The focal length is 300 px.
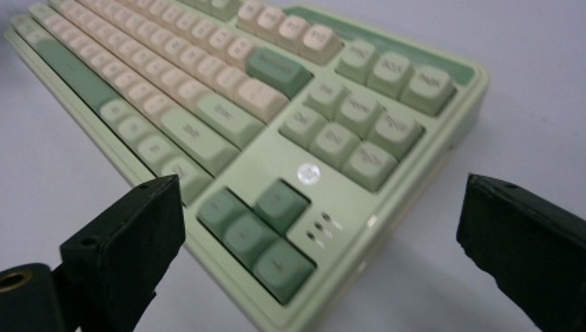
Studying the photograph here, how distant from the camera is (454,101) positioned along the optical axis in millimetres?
136

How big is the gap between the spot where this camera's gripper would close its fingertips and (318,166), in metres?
0.025

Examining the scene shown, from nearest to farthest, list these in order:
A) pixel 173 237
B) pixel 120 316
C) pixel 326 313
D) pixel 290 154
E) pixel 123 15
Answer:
pixel 120 316 < pixel 173 237 < pixel 326 313 < pixel 290 154 < pixel 123 15

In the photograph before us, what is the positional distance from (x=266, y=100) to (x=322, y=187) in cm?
5.6

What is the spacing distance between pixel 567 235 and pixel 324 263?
0.074 m

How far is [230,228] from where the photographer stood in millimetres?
123

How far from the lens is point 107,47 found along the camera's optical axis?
0.220 metres

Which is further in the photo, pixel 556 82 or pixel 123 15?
pixel 123 15

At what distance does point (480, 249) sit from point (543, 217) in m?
0.021

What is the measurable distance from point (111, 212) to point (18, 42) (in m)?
0.289

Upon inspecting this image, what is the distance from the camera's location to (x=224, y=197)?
13.3 centimetres

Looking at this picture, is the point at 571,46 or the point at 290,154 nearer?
the point at 290,154

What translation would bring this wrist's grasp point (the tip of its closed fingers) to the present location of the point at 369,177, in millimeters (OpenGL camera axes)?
(23, 2, -11)

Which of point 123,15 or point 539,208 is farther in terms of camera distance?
point 123,15

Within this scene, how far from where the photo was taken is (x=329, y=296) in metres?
0.113

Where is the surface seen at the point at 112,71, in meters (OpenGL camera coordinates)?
(-0.119, 0.062, -0.197)

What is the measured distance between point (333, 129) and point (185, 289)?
10.3 centimetres

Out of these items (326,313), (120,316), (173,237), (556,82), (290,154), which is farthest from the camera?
(556,82)

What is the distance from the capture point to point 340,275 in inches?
4.49

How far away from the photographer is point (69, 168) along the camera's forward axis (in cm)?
19.8

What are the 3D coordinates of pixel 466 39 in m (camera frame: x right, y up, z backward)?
(0.115, 0.084, -0.198)

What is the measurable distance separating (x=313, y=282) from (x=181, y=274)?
71mm

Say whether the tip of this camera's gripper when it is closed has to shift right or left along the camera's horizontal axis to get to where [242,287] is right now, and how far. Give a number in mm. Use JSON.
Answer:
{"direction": "left", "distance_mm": 28}

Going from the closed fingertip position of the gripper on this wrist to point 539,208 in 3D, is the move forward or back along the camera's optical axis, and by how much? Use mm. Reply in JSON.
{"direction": "back", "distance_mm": 44}

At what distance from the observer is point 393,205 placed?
122mm

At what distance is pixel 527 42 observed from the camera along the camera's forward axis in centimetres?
18.7

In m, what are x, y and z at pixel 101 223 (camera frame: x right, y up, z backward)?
(-0.042, -0.013, -0.065)
